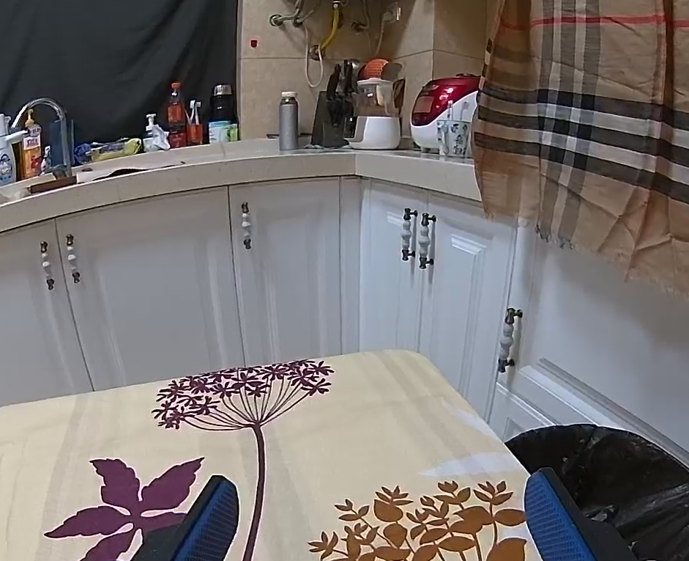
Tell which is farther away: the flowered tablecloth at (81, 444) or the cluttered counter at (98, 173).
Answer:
The cluttered counter.
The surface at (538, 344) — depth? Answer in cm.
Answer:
67.8 centimetres.
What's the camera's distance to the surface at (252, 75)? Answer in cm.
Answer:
151.8 centimetres.
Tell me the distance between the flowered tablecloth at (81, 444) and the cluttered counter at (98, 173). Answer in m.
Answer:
0.883 metres.
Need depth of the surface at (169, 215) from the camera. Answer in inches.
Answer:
40.4 inches.
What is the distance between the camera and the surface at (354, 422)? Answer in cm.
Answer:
34.5 centimetres.
